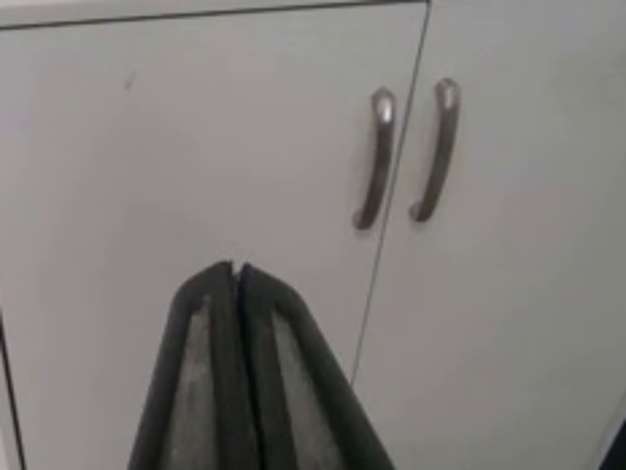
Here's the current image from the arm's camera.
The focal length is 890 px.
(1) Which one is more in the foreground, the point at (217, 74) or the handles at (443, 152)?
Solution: The point at (217, 74), by the look of it.
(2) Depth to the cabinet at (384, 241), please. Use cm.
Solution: It's roughly 58.8 cm from the lens.
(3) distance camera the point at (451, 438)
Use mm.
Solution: Approximately 755 mm.
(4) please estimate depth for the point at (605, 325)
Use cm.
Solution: That's 72.6 cm.
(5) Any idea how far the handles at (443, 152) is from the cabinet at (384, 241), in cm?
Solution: Just about 7.4 cm.
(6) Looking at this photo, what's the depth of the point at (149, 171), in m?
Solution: Depth: 0.489 m.
